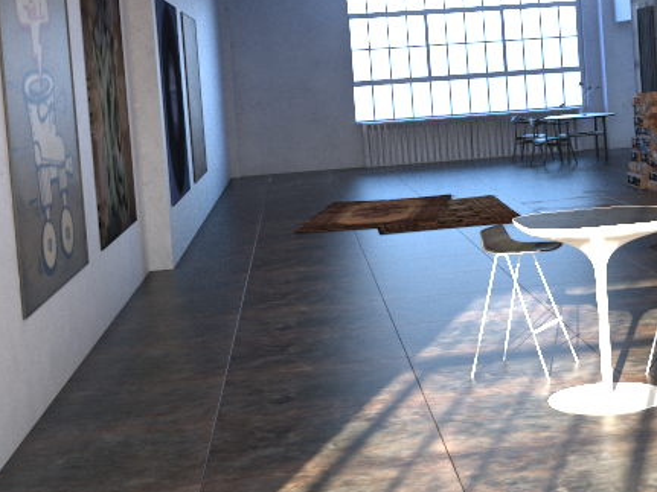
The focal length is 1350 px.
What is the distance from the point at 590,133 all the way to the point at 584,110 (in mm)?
2128

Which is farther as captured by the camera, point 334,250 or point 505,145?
point 505,145

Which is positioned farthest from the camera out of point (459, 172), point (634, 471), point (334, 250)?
point (459, 172)

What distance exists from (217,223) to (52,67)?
895cm

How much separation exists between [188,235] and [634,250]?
5.58 meters

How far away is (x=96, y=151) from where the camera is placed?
34.6ft

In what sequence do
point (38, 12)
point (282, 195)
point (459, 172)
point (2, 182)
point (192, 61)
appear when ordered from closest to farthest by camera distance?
1. point (2, 182)
2. point (38, 12)
3. point (192, 61)
4. point (282, 195)
5. point (459, 172)

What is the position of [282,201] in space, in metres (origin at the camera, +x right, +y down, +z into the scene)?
(-0.65, -0.66, 20.15)

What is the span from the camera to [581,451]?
19.9 feet

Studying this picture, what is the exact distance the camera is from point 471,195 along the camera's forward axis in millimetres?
18694

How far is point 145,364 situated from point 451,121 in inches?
715

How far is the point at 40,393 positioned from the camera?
785 cm

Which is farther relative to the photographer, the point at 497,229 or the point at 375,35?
the point at 375,35

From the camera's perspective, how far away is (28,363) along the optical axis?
24.9 ft

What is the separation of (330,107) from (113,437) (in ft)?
64.3

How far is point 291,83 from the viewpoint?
2632cm

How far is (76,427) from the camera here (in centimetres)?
748

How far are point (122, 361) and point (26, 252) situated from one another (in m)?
1.67

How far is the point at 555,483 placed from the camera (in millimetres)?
5641

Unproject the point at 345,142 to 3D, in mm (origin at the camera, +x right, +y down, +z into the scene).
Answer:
(331, -2023, 26483)

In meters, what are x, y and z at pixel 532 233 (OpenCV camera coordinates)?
(1.00, -0.06, 6.56)

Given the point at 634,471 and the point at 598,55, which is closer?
the point at 634,471

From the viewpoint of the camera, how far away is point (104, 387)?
841 centimetres
